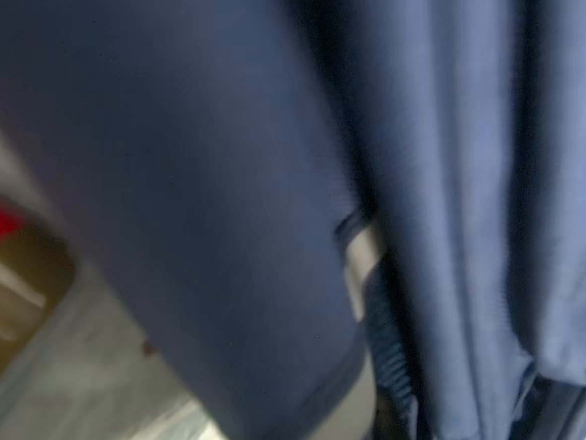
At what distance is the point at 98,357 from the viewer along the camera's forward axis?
82 millimetres

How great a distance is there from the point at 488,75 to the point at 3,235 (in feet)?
0.28

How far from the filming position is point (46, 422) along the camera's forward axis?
0.256 feet

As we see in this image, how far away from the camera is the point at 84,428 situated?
8.3 centimetres

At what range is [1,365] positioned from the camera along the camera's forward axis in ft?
0.22

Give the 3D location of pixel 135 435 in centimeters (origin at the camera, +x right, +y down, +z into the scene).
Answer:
(-3.8, 5.0, 9.1)

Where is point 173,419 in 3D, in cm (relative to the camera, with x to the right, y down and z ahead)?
(-3.1, 5.0, 9.7)

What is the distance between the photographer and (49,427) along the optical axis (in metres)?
0.08

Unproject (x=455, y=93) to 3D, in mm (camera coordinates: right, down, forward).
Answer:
(25, -18, 48)

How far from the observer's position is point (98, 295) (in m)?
0.08

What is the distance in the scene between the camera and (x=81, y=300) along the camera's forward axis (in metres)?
0.08

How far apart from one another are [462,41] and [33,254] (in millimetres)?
80

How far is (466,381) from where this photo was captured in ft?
0.27

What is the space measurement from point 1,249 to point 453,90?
7.8 cm

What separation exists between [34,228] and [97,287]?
0.057ft

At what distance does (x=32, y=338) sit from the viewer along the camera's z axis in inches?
2.73
